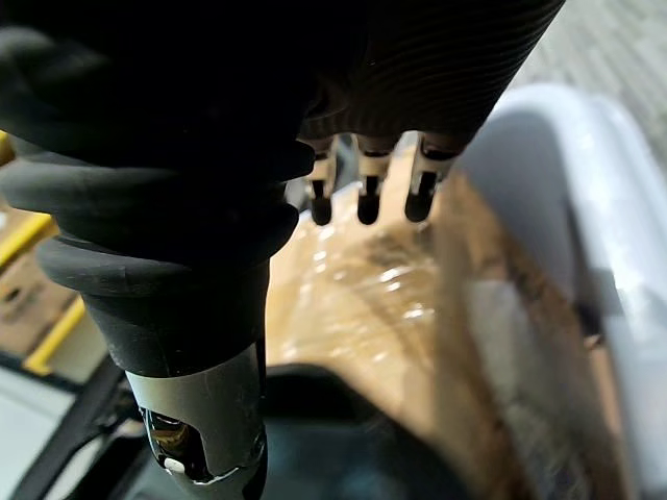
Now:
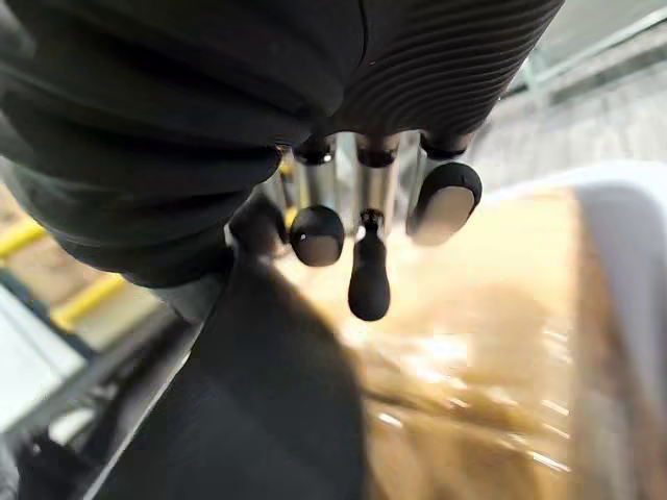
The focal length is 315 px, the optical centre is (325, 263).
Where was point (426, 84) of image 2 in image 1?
on the gripper
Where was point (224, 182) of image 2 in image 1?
on the gripper
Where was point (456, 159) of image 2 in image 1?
on the gripper
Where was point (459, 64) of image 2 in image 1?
on the gripper
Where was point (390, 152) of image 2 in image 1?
on the gripper
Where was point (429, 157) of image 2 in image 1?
on the gripper
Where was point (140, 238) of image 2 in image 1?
on the gripper
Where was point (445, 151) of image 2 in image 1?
on the gripper
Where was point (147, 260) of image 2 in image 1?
on the gripper
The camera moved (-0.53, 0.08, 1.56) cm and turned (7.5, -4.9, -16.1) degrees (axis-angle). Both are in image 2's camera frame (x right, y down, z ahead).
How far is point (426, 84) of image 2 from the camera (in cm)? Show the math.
In image 1: it moves with the camera, so can't triangulate
Estimated depth ~ 6.5 cm
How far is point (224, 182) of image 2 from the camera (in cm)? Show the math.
In image 1: it moves with the camera, so can't triangulate
Estimated depth ~ 5.8 cm
